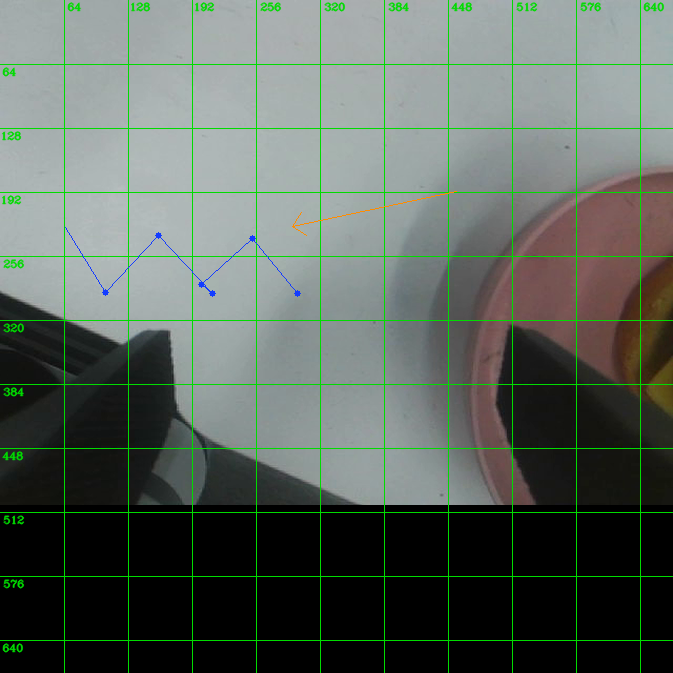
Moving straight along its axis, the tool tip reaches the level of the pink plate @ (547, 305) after 13.6cm.
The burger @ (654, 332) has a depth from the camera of 24.6cm.
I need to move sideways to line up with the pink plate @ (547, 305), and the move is 11.1cm right.
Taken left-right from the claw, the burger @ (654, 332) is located 15.0cm right.
